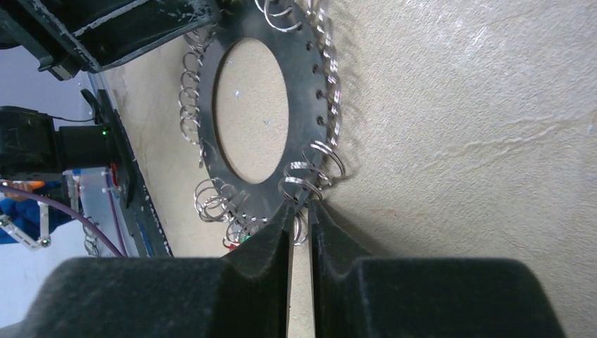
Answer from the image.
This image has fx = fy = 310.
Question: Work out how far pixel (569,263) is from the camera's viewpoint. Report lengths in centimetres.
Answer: About 8.2 centimetres.

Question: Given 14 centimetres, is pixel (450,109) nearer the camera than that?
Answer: Yes.

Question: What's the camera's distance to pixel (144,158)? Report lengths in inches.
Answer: About 14.9 inches.

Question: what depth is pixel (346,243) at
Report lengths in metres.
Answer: About 0.091 metres.

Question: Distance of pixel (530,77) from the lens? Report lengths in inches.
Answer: About 3.3 inches.

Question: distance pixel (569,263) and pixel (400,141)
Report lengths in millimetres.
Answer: About 60 millimetres.

